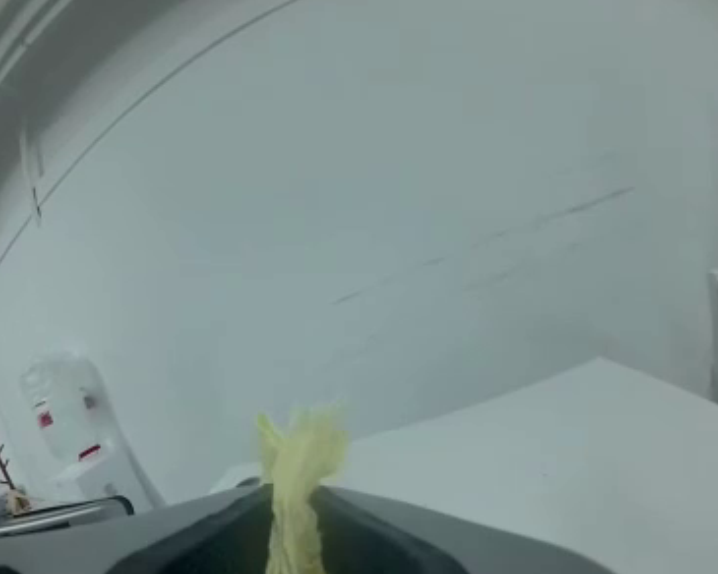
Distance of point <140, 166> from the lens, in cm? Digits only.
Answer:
95.9
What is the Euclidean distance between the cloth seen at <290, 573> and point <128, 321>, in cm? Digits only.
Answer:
124.8
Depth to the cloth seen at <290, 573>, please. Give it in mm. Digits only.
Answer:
78
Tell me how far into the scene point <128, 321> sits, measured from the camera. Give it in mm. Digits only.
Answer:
955
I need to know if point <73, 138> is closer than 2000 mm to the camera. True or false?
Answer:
True
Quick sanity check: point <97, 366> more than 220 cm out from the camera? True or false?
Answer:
False
